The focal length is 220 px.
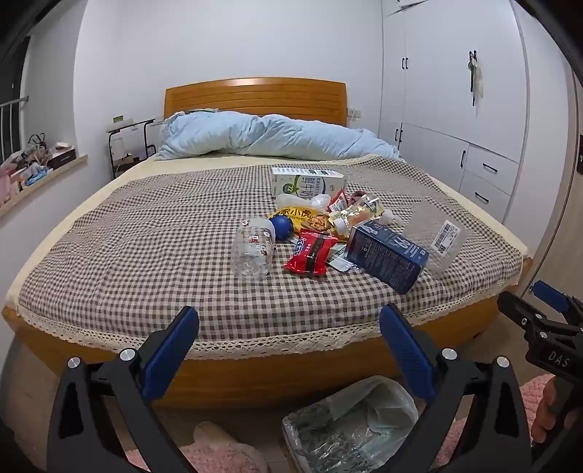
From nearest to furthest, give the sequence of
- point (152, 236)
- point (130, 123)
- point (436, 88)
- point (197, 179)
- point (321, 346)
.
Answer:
point (321, 346), point (152, 236), point (197, 179), point (436, 88), point (130, 123)

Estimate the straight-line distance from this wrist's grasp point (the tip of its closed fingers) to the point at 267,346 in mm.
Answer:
197

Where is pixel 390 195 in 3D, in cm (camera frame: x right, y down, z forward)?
(33.8, -16.7, 69.1)

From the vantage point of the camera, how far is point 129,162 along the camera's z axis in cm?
162.0

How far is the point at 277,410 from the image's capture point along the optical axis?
0.55m

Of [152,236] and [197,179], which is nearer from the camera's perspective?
[152,236]

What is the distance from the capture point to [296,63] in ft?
5.65

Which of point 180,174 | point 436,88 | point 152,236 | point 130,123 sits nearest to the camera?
point 152,236

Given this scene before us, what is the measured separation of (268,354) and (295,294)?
9.9 cm

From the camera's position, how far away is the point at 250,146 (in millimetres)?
1189

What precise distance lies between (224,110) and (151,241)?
1.92 metres

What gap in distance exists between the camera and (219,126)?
1175 mm

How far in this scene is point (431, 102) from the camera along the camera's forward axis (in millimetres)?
1315

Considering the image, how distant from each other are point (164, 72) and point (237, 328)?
249.6cm

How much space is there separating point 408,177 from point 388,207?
1.538ft

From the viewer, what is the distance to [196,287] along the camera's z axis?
1.057ft

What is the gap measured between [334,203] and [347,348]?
0.32 meters

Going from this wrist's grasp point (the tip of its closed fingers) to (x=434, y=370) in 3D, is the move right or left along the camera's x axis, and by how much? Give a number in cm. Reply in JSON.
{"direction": "right", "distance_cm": 6.3}

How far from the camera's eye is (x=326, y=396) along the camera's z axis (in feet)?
1.60

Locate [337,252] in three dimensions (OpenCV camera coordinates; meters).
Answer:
(0.088, 0.013, 0.405)

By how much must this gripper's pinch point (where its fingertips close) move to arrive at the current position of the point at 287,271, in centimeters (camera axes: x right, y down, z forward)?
(-0.3, 0.8, 23.7)

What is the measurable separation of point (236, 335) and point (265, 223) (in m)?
0.19

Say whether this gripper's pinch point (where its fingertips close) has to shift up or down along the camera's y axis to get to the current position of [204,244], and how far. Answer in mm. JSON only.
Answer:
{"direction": "up", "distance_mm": 36}

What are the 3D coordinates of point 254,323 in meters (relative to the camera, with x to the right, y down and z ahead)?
(-0.049, 0.108, 0.297)

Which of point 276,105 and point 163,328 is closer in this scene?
point 163,328

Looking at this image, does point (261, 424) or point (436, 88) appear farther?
point (436, 88)

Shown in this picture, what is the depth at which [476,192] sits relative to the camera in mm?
1111
